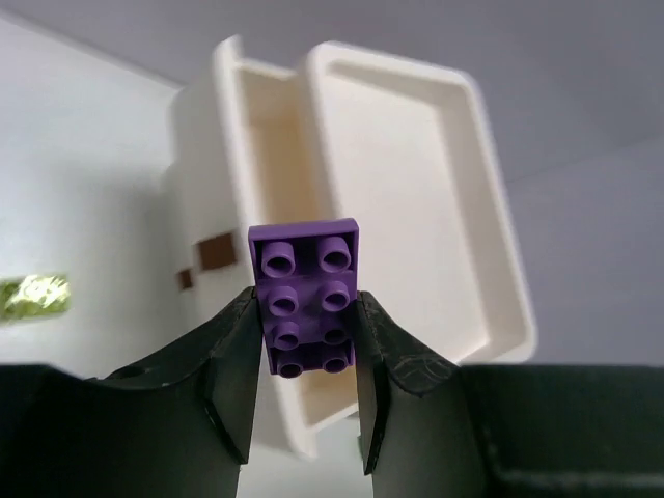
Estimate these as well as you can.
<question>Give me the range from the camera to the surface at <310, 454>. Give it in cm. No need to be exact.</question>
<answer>approximately 24 centimeters</answer>
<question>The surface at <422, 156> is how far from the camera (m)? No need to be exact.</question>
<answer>approximately 0.38 meters</answer>
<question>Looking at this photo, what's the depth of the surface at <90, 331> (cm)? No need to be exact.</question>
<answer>approximately 38 centimeters</answer>
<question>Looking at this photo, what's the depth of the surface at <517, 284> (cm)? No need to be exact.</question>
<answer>approximately 38 centimeters</answer>
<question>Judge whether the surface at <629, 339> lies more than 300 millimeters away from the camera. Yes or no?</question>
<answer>yes</answer>
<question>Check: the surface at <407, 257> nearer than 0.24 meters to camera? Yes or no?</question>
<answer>no</answer>
